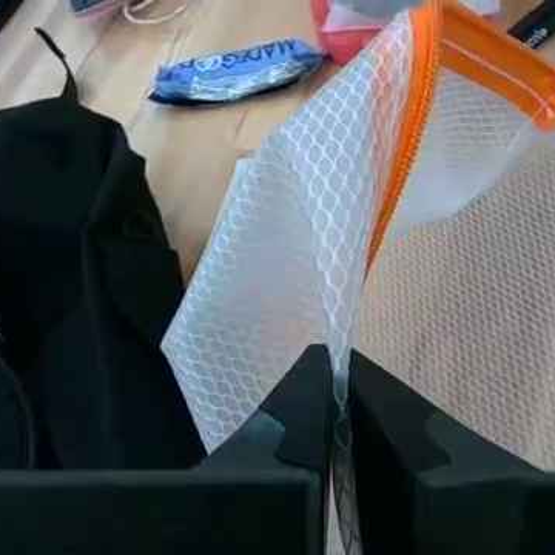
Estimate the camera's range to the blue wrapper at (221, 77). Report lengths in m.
0.357 meters
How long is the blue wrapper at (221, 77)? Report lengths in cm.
12.8 centimeters
